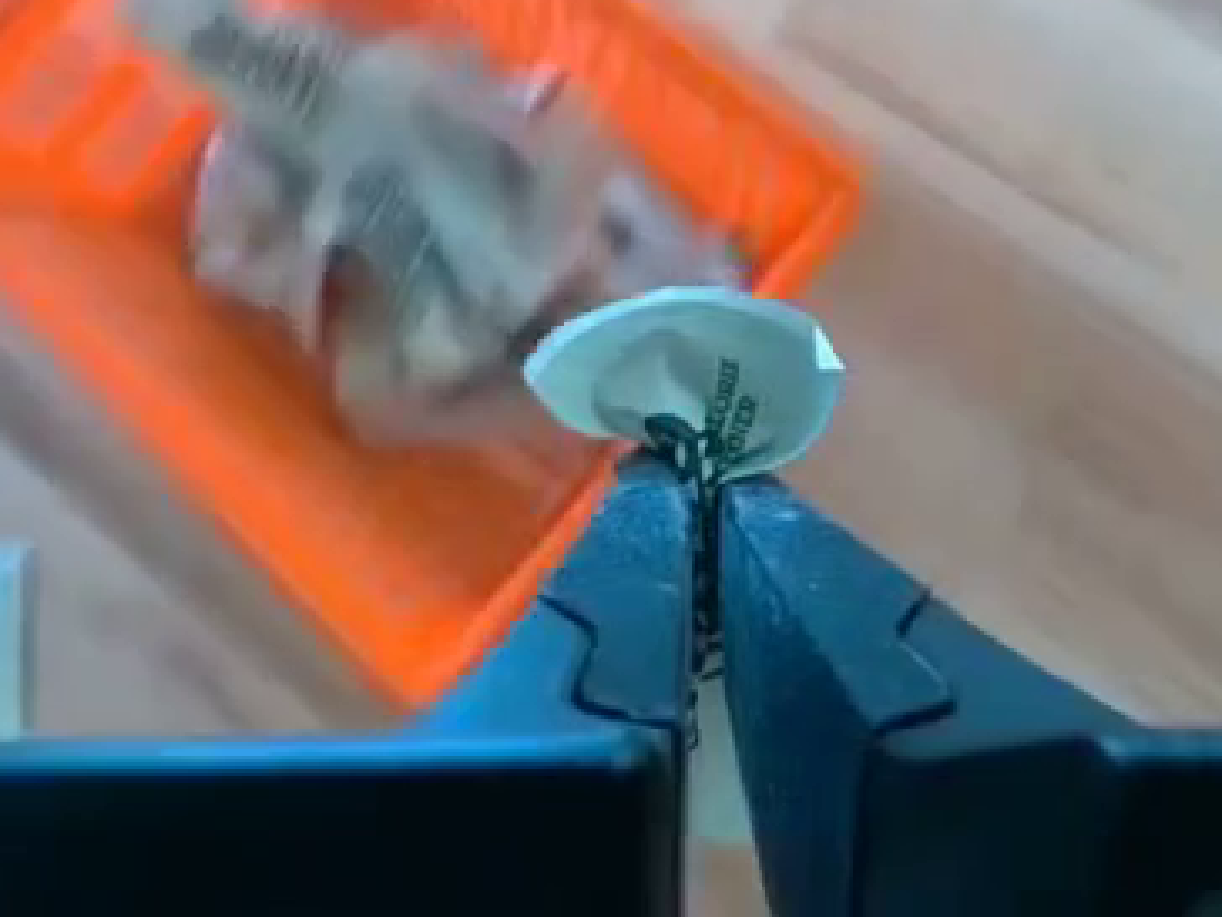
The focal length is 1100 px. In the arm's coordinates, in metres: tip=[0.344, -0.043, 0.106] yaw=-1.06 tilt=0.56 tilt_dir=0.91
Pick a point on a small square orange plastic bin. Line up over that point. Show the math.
Small square orange plastic bin: at (41, 142)
Spot straight below the gripper: (794, 496)
Offset right in the image: about -0.150 m
Offset up in the image: about 0.072 m
Image right, in the arm's axes = (cos(yaw), sin(yaw)) = (cos(-1.06), sin(-1.06)) = (0.489, -0.872)
Image up, in the arm's axes = (-sin(yaw), cos(yaw)) = (0.872, 0.489)
Move = offset right * image right + offset up * image up = -0.150 * (0.489, -0.872) + 0.072 * (0.872, 0.489) = (-0.011, 0.166) m
Goal = tip + move = (0.344, -0.043) + (-0.011, 0.166) = (0.333, 0.123) m
Length of the move = sqrt((-0.011)^2 + 0.166^2) = 0.166 m
Lined up before the move (within 0.02 m)? 0.166 >= 0.02, so no
